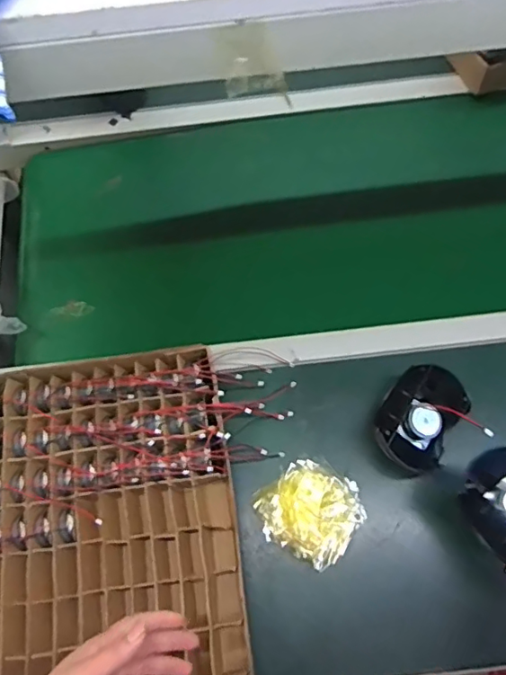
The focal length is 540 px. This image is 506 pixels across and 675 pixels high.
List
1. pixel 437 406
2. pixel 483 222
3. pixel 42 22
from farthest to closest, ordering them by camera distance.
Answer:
pixel 483 222 > pixel 437 406 > pixel 42 22

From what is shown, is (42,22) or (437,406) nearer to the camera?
(42,22)

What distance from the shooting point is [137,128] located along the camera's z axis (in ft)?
3.120

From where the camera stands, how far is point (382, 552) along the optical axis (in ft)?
2.199

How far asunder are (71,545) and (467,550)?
1.580 ft

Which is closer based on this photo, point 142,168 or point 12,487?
point 12,487

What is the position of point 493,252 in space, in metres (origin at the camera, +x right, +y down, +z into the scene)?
(0.409, -0.144, 0.928)

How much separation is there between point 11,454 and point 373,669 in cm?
52.0

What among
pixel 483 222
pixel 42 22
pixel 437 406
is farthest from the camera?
pixel 483 222

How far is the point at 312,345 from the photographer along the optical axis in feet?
2.560

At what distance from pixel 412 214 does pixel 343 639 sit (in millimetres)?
661

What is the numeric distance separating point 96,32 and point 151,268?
574 mm

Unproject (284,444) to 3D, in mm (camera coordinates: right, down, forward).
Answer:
(42, 144, 721)

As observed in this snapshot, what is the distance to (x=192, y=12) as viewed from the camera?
0.322 metres

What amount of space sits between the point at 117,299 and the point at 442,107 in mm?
626

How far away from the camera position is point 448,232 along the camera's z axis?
93.1 centimetres

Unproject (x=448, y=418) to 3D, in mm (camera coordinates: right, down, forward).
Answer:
(247, 103, 683)

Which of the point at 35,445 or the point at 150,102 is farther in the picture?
the point at 150,102

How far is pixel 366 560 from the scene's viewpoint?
2.197 feet

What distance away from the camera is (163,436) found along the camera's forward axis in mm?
672

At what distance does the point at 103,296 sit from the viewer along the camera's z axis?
0.875 metres

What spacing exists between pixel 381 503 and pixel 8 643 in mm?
471

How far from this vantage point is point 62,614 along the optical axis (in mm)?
609
